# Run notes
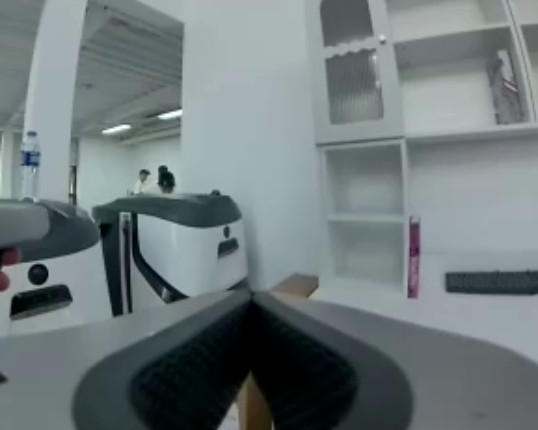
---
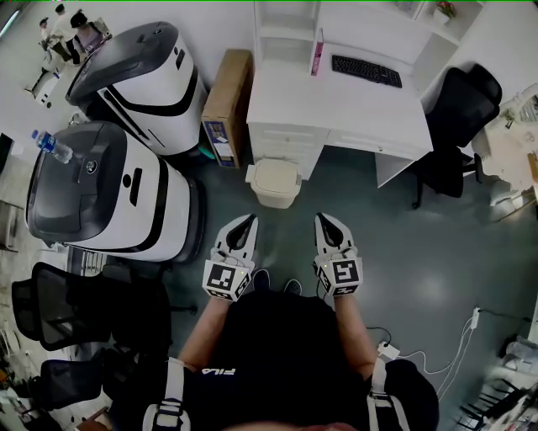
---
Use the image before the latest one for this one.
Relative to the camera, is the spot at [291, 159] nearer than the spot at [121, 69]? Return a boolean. true
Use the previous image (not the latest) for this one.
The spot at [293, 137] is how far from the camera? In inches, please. about 54 in
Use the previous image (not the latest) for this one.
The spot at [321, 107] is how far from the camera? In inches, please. about 37 in
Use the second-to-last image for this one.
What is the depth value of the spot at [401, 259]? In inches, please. about 45 in
